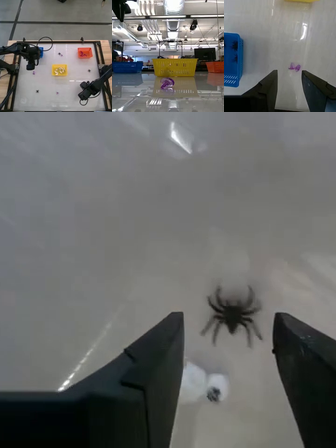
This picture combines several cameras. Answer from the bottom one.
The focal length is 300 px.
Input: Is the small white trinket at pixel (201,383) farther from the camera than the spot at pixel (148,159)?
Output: yes
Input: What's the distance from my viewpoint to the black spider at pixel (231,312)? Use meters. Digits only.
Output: 0.138
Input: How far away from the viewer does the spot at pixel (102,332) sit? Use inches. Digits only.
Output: 6.3
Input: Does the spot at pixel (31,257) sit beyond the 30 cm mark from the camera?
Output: no
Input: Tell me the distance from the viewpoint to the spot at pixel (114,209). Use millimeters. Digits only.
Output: 130
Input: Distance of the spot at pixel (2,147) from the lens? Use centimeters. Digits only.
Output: 12.9
